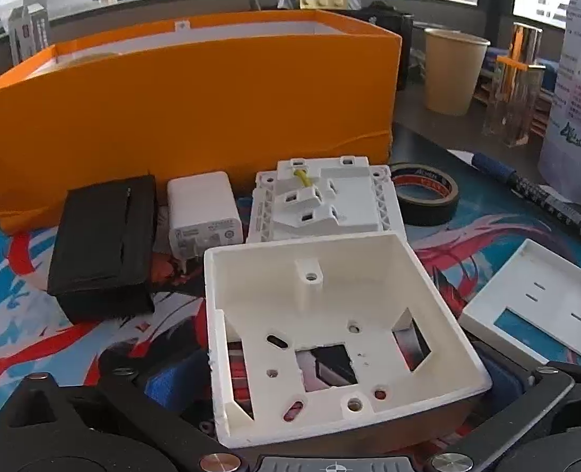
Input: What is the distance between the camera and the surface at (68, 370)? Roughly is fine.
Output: 15cm
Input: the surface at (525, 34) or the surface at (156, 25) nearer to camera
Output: the surface at (525, 34)
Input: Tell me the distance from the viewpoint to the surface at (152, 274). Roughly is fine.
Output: 20cm
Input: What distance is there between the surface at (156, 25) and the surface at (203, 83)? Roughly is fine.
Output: 21cm
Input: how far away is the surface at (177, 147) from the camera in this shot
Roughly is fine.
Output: 23cm
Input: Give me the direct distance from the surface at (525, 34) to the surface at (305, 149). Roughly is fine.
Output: 25cm
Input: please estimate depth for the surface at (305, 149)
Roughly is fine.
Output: 26cm
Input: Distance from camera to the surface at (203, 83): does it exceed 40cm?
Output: no
